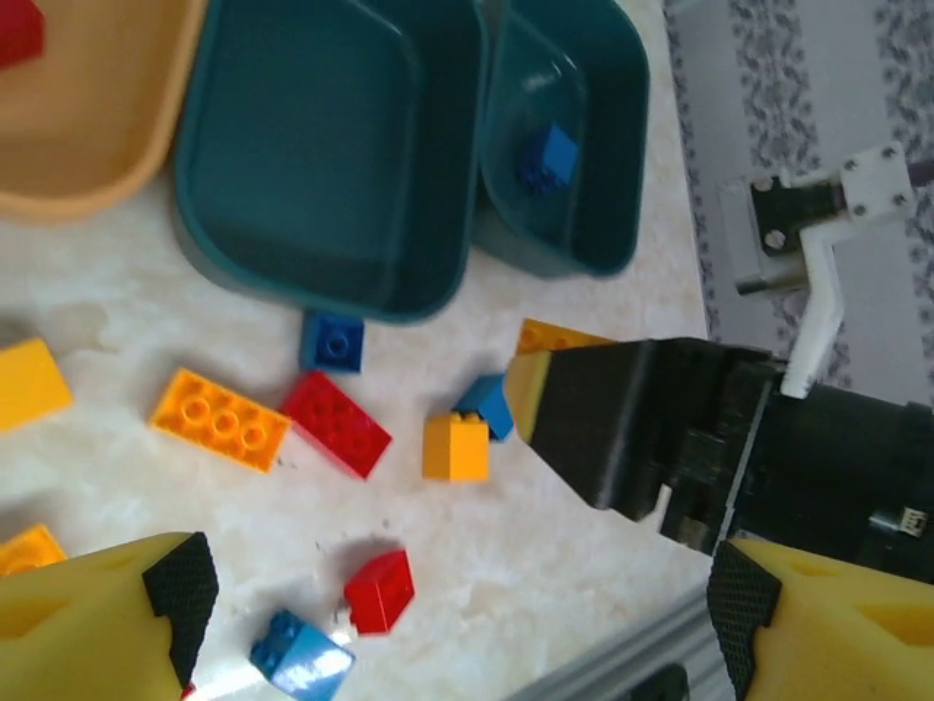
gripper aim correction toward the orange container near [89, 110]: left 7.4 inches / up 2.3 inches
measured fingertip distance to the red lego near [336, 424]: 9.8 inches
approach-axis distance from the gripper tips to the blue brick near [332, 336]: 9.3 inches
fingertip approach offset of the orange container: 9.5 inches
hand lateral shift for the blue brick near [332, 336]: left 3.0 inches
